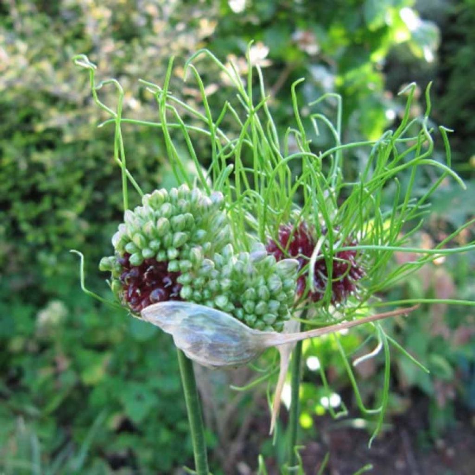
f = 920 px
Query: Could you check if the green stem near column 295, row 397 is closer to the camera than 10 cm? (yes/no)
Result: no
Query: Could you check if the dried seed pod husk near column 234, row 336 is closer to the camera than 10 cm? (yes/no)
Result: no
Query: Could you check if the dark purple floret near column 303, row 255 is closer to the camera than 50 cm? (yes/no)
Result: yes
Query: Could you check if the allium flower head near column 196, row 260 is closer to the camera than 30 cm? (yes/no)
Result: yes
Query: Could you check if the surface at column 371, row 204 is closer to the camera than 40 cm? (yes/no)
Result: yes
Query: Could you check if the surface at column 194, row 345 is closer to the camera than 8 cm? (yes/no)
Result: no
